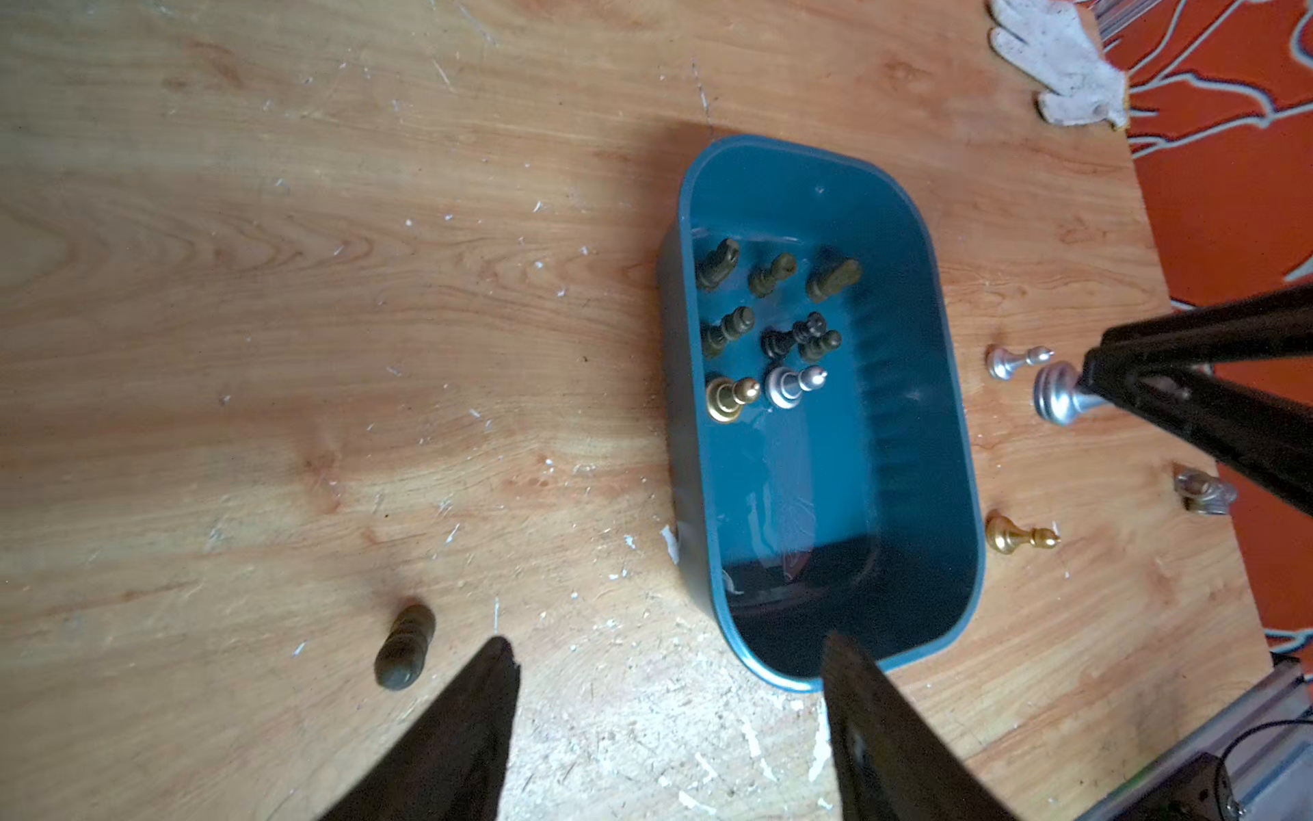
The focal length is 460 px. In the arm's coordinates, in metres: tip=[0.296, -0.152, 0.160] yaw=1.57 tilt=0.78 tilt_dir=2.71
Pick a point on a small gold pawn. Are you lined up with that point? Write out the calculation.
Small gold pawn: pixel (732, 395)
Spot straight below the gripper: (551, 572)
Error right in the image ≈ 0.091 m
Error up in the image ≈ 0.086 m
Image right, in the arm's axes = (cos(yaw), sin(yaw)) = (cos(1.57), sin(1.57)) = (0.001, 1.000)
Image up, in the arm's axes = (-sin(yaw), cos(yaw)) = (-1.000, 0.001)
Move = error right × image right + error up × image up = 0.091 × (0.001, 1.000) + 0.086 × (-1.000, 0.001) = (-0.086, 0.091) m
Goal = tip + move = (0.296, -0.152) + (-0.086, 0.091) = (0.210, -0.061) m
Distance to move = √((-0.086)² + 0.091²) = 0.125 m
Lined up (within 0.02 m)? 0.125 ≥ 0.02, so no
